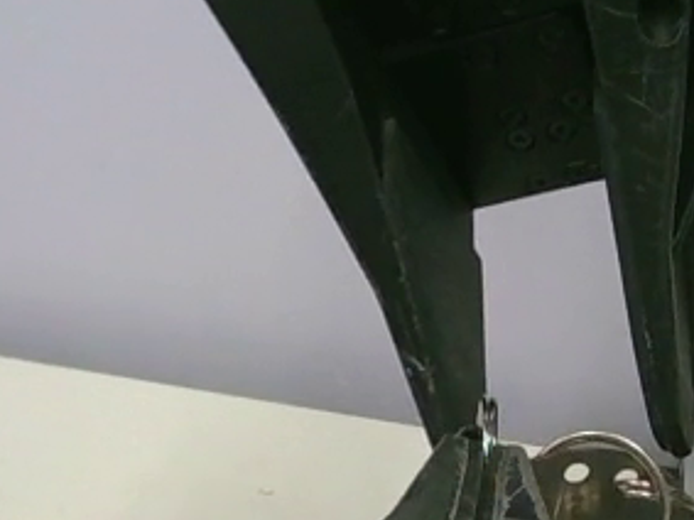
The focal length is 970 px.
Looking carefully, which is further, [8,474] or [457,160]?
[8,474]

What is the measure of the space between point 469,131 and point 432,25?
2.8 centimetres

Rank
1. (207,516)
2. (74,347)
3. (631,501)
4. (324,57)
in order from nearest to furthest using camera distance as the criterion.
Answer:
(631,501)
(324,57)
(207,516)
(74,347)

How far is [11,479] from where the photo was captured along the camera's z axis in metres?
0.660

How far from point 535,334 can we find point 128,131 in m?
0.339

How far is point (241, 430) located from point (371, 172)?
547 mm

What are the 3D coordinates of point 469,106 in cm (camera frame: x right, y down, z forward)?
(2.7, -3.3, 21.3)

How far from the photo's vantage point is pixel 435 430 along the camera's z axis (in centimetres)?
19.0

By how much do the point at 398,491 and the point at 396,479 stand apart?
0.013 m

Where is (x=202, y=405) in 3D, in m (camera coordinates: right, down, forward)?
(-0.106, 0.110, 0.744)

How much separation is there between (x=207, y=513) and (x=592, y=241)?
320 mm

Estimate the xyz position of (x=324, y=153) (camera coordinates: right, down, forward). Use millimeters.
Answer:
(-4, -20, 193)

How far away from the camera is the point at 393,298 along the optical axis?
0.189 m

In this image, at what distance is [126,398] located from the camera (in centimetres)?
75.2

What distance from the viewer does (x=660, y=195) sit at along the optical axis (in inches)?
6.59

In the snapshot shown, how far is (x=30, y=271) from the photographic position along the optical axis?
84.2 cm

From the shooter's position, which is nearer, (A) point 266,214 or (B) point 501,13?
(B) point 501,13

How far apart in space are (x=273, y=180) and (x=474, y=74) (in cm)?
54.2

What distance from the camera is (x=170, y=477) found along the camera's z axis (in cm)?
66.1

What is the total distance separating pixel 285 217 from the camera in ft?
2.464

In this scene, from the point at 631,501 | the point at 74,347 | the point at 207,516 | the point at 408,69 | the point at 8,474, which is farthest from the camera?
the point at 74,347

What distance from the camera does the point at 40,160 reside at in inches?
31.50
